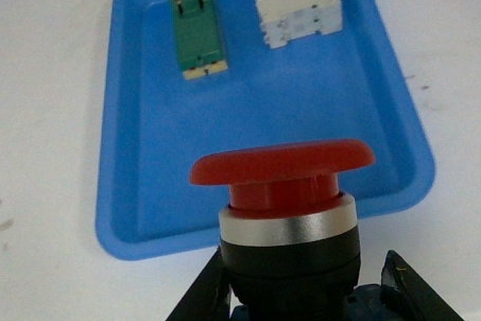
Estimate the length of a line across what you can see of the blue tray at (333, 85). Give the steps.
Real size ≈ 26.9 cm
Opposite edges: (103, 117), (396, 62)
Size in pixels = √((396 - 103)² + (117 - 62)²) = 298 px
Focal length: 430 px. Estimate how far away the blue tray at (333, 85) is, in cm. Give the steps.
Depth = focal length · real size / size in pixels = 430 · 26.9 / 298 = 38.8 cm
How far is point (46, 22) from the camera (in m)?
0.511
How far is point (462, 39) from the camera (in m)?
0.393
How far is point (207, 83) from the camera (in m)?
0.419
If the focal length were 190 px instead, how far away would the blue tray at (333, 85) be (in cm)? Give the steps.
Depth = focal length · real size / size in pixels = 190 · 26.9 / 298 = 17.2 cm
